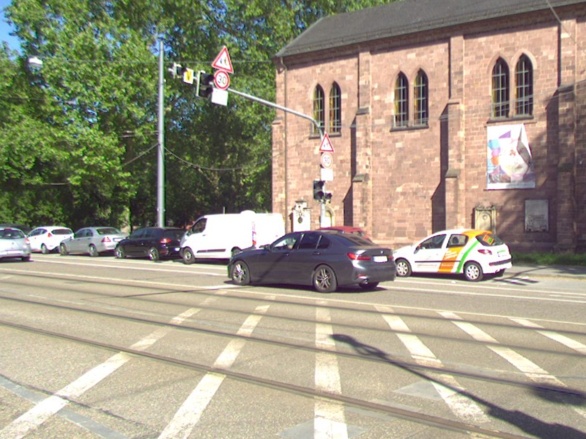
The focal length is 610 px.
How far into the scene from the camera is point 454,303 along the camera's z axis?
1240 cm

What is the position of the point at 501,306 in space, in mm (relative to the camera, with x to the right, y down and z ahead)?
(4107, 1663, 11685)

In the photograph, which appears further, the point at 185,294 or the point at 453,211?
the point at 453,211

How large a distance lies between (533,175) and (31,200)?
130ft

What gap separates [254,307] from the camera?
39.6ft

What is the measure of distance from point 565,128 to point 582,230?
3.79 m

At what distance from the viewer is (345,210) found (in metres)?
28.6

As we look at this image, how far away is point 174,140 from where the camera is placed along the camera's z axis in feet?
165

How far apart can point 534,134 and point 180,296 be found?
51.4 feet

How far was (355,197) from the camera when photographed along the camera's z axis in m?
27.4

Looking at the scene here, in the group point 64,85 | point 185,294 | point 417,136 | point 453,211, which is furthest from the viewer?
point 64,85

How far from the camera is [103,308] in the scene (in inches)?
482

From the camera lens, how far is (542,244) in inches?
903

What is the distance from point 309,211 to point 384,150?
4.85m

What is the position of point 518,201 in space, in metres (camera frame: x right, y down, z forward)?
(8.97, -0.69, 23.54)

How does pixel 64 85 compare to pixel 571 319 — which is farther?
pixel 64 85

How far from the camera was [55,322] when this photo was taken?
34.7ft

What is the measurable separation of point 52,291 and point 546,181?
57.0 ft

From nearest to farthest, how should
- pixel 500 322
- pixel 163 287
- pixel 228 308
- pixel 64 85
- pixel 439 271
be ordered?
pixel 500 322 → pixel 228 308 → pixel 163 287 → pixel 439 271 → pixel 64 85

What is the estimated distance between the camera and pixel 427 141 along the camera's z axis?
26003 millimetres

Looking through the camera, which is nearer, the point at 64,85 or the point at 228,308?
the point at 228,308

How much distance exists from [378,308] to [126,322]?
175 inches

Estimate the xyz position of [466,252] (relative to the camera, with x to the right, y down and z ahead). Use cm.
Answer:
(499, 93, 1713)
